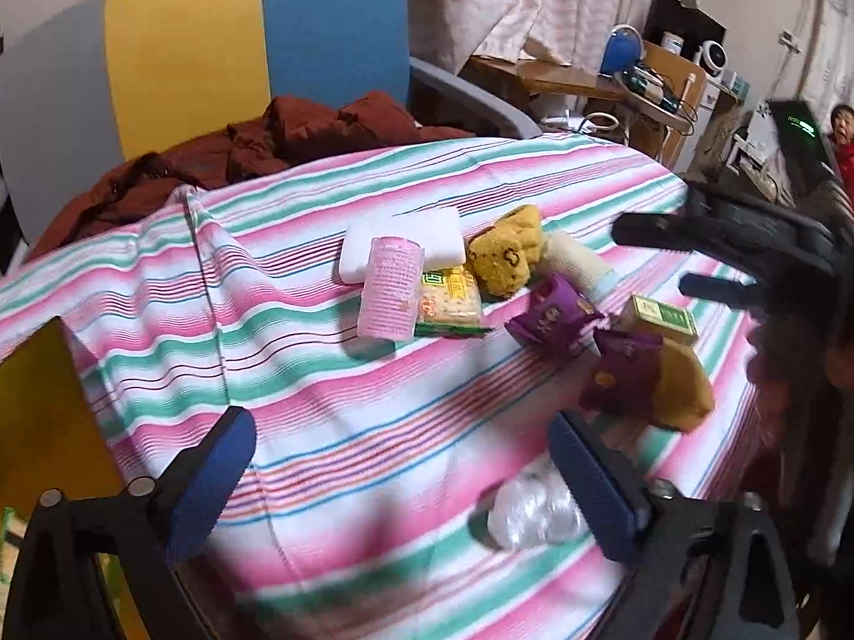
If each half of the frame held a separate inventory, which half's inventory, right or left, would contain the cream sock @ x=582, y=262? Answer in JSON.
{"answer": "right"}
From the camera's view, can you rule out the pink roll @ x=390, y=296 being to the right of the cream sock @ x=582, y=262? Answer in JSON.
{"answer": "yes"}
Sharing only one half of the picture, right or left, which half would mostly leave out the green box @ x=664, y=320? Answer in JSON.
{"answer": "left"}
